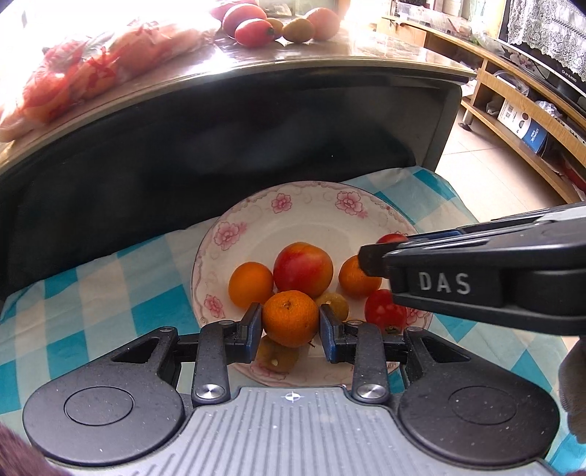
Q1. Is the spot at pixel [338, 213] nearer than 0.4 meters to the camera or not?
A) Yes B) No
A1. A)

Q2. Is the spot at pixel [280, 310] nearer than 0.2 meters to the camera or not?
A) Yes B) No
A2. A)

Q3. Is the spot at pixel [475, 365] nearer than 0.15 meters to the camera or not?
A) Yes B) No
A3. A)

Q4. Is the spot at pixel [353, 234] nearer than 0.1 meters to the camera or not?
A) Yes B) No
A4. B)

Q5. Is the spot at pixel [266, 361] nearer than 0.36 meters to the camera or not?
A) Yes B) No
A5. A)

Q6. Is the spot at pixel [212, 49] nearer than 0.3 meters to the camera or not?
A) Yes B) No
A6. A)

